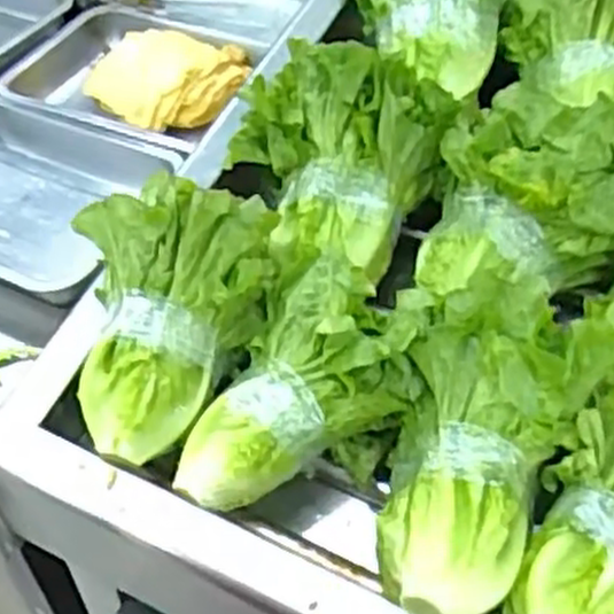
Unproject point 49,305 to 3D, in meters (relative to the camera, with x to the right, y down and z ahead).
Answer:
(-0.234, -0.001, 0.838)

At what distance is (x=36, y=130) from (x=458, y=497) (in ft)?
2.238

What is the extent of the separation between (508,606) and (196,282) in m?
0.282

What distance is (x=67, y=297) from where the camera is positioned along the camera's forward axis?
823 mm

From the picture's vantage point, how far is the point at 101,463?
23.36 inches

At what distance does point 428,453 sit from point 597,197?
20.6cm

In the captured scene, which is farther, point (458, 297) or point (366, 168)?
point (366, 168)

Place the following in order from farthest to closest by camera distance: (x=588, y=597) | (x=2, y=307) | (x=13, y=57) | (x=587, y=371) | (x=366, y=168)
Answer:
(x=13, y=57) > (x=2, y=307) > (x=366, y=168) > (x=587, y=371) > (x=588, y=597)

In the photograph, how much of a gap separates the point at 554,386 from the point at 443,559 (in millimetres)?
127

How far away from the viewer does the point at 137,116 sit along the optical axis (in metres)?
1.010

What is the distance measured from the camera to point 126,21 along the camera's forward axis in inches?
42.95

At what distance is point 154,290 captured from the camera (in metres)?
0.606

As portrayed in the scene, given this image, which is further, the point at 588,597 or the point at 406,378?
the point at 406,378

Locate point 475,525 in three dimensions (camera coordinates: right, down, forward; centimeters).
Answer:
(9.1, 11.8, 49.3)

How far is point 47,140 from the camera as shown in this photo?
997 millimetres

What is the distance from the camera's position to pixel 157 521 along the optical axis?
0.571 m

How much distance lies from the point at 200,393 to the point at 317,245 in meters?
0.131

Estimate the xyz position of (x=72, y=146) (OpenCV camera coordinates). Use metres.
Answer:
(-0.245, -0.167, 0.980)

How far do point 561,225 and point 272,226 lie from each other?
19.3 cm

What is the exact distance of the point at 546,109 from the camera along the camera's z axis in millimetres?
647

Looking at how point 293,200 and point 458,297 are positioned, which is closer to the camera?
point 458,297

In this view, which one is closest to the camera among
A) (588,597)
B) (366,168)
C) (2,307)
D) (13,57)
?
(588,597)

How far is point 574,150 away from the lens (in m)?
0.624
